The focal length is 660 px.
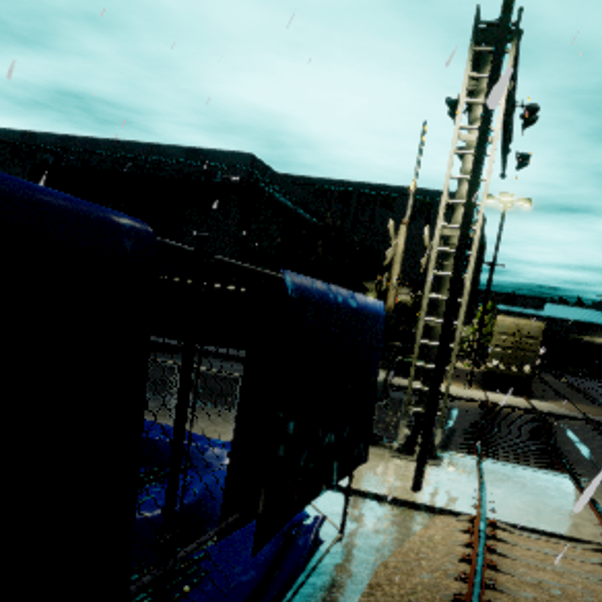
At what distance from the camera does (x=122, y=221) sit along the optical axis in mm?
2417

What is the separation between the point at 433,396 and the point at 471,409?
17.1 m

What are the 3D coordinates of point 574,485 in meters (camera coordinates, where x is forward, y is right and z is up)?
(13.75, 5.96, -4.04)

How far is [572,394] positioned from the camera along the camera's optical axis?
43.4 metres

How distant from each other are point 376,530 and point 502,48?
7.76 meters

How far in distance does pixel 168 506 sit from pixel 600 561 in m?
8.00

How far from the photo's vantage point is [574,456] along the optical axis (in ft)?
62.1

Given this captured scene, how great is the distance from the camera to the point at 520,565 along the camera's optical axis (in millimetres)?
8230

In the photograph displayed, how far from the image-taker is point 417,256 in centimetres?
6608

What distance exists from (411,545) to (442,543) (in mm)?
468

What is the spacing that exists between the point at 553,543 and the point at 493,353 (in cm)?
2757

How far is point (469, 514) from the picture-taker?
403 inches

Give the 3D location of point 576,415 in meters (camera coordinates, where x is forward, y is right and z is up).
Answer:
(29.70, 12.69, -5.38)

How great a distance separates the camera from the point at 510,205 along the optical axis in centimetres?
3550

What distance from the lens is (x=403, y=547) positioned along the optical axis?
28.0 feet

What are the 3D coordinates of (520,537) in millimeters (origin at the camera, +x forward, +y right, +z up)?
(9685, 3425, -3676)

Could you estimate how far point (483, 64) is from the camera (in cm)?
1419
